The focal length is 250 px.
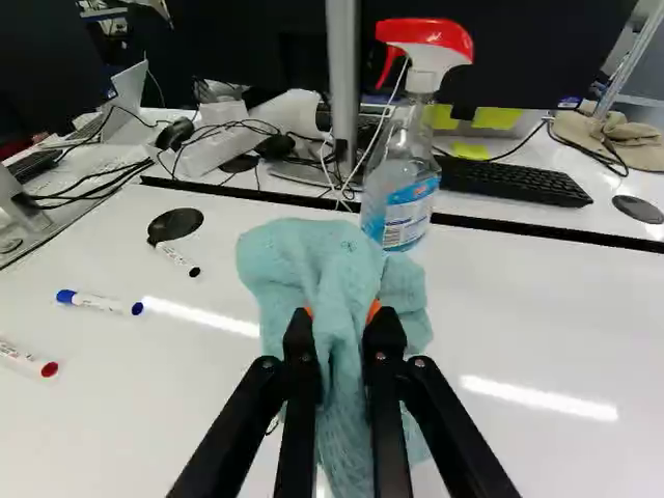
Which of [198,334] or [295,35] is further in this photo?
[295,35]

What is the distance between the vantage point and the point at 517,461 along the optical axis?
0.212m

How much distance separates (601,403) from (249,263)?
1.187 feet

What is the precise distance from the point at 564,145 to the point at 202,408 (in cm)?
94.1

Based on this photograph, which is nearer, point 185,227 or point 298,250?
point 298,250

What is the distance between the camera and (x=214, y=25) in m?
0.404

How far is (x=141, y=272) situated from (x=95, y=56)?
0.472 metres

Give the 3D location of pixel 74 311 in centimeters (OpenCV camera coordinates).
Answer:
(-34.7, 6.9, 31.3)

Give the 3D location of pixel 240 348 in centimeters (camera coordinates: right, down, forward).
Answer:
(-11.6, 10.3, 28.4)

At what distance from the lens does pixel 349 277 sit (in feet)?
0.412

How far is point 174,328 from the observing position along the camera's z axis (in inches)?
11.79

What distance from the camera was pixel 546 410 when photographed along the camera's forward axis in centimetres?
23.9

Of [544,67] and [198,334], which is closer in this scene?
[198,334]

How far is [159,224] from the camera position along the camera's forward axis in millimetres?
432

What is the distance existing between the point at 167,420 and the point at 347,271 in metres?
0.249

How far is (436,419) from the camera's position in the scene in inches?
3.99

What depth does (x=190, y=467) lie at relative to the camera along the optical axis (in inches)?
3.23

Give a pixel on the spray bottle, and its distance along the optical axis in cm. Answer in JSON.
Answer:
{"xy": [399, 176], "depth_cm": 29.7}
